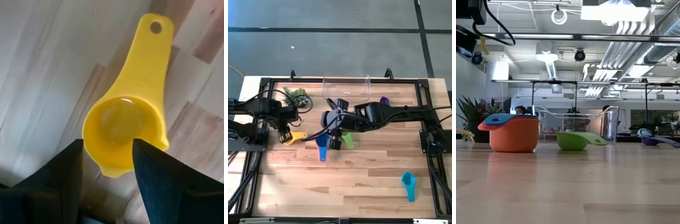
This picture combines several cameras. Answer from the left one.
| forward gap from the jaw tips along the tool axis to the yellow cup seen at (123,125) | 96 mm |
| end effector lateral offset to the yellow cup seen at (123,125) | Right by 22 mm |
